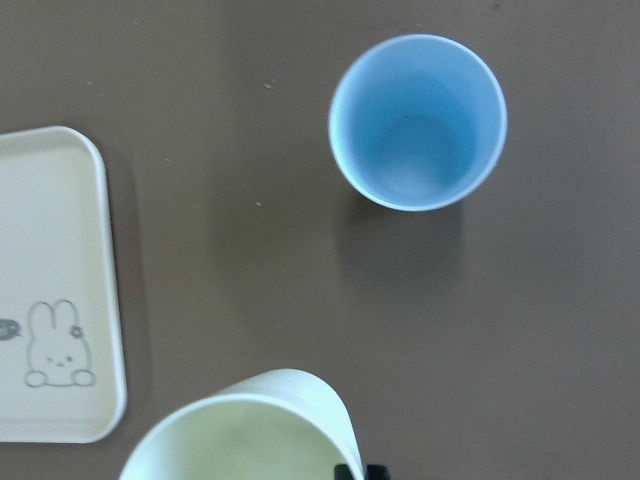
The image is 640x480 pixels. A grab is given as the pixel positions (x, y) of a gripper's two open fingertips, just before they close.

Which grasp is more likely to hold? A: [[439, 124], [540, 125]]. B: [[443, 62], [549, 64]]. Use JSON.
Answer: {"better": "A", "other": "finger_hits_object"}

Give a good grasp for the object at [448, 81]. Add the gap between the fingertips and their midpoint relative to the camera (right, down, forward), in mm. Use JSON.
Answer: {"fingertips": [[301, 145], [390, 139]], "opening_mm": 51, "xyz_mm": [13, -54, 260]}

